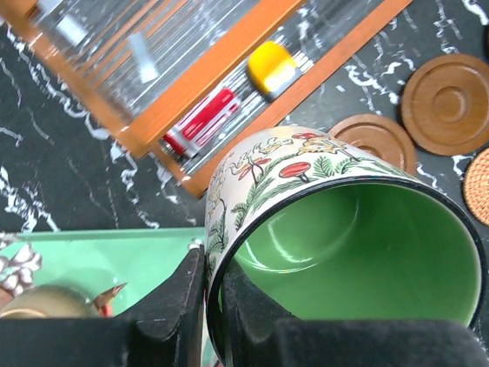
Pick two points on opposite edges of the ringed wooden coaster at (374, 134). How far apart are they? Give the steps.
Physical span ≈ 8.6 cm
Edge pixels: (344, 119), (415, 153)
Apparent span = sqrt((415 - 344)^2 + (153 - 119)^2) = 79 px
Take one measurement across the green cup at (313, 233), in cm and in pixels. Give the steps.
Physical span ≈ 9.0 cm
Edge pixels: (207, 247), (464, 214)
Apparent span = sqrt((464 - 207)^2 + (247 - 214)^2) = 259 px
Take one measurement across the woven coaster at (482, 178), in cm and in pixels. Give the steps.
Physical span ≈ 7.8 cm
Edge pixels: (482, 151), (482, 222)
Apparent span = 222 - 151 = 71 px
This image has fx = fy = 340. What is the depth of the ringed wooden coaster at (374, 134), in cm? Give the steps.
Distance from the camera = focal length * physical span / apparent span = 340 * 8.6 / 79 = 37.0 cm
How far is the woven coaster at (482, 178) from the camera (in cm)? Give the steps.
Distance from the camera = focal length * physical span / apparent span = 340 * 7.8 / 71 = 37.4 cm
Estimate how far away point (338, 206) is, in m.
0.19
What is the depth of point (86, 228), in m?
0.40
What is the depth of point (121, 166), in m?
0.39
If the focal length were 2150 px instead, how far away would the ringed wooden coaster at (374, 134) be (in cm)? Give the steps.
Distance from the camera = focal length * physical span / apparent span = 2150 * 8.6 / 79 = 234.1 cm
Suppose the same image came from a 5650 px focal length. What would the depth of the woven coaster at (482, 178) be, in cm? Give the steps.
Distance from the camera = focal length * physical span / apparent span = 5650 * 7.8 / 71 = 620.7 cm
